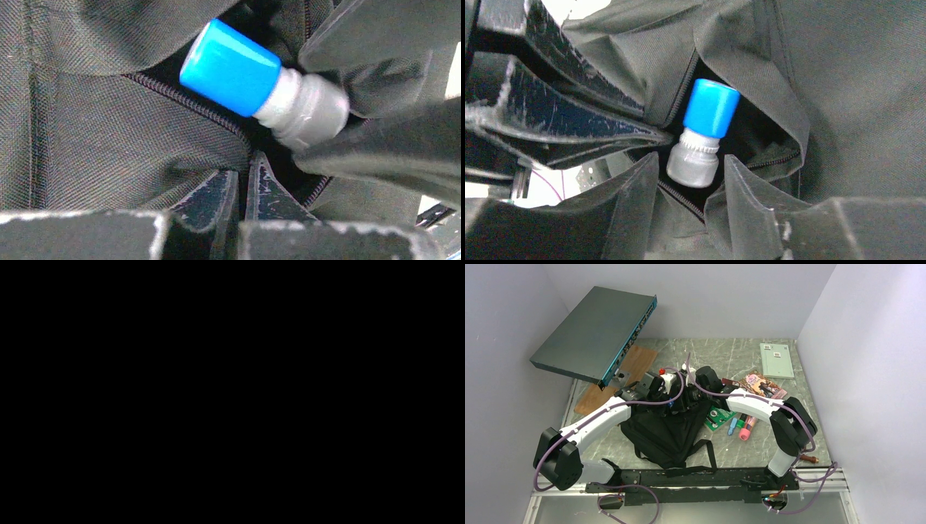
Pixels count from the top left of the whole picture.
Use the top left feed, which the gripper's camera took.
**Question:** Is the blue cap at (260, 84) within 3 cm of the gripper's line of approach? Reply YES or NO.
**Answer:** NO

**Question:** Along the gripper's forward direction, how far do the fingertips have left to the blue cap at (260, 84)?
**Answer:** about 7 mm

